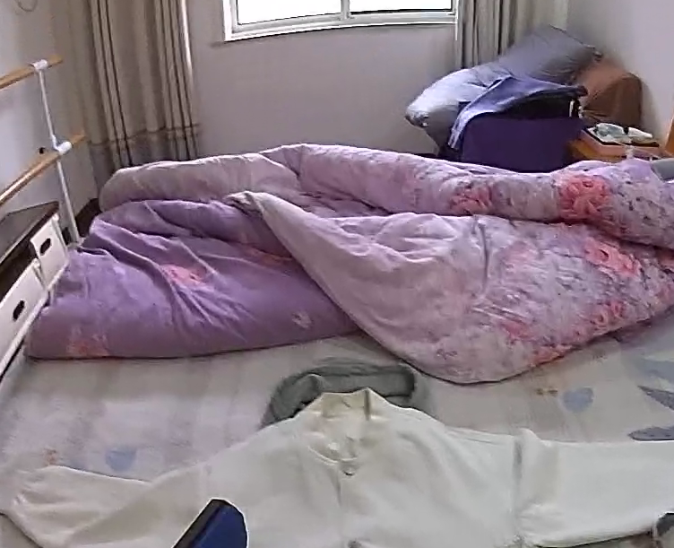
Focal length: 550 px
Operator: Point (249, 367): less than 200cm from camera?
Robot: yes
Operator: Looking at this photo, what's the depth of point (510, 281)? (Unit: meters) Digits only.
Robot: 1.009
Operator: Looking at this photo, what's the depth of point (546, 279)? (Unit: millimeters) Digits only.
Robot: 986
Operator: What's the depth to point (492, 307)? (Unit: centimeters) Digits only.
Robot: 98.1
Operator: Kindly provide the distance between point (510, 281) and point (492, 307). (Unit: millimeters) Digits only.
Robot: 70
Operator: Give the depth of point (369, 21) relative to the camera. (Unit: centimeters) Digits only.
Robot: 304.2
